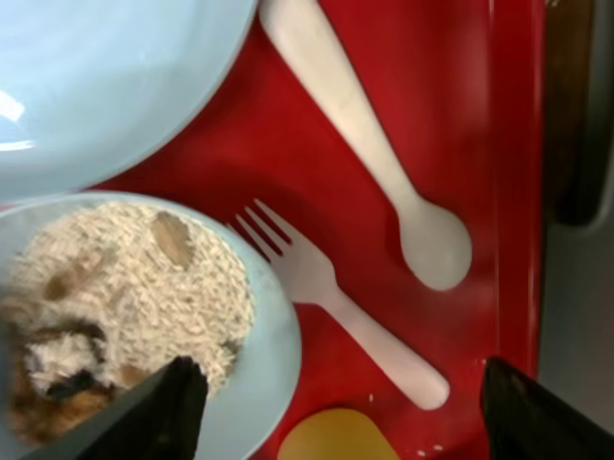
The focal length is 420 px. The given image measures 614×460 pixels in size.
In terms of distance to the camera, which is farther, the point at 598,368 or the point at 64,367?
the point at 598,368

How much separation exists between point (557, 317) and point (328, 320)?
13.2cm

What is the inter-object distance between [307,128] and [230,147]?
0.103 ft

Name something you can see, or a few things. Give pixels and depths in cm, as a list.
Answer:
- plate (74, 77): 14.6 cm

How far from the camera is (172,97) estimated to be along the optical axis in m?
0.140

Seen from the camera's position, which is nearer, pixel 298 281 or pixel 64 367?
pixel 64 367

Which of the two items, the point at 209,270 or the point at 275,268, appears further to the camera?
the point at 275,268

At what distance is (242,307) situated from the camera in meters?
0.166

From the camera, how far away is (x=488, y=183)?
0.636 ft

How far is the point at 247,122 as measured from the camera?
0.163 metres

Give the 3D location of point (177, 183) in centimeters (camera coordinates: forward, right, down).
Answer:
(16.6, -5.0, -1.8)

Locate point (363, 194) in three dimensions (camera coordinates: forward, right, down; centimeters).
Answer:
(18.3, 2.5, -1.6)

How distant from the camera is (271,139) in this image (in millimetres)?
167

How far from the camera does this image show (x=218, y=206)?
0.172 meters

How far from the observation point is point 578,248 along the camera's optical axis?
197mm

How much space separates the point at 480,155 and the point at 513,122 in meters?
0.020

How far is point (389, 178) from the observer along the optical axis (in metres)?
0.179

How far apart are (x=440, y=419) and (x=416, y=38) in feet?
0.679
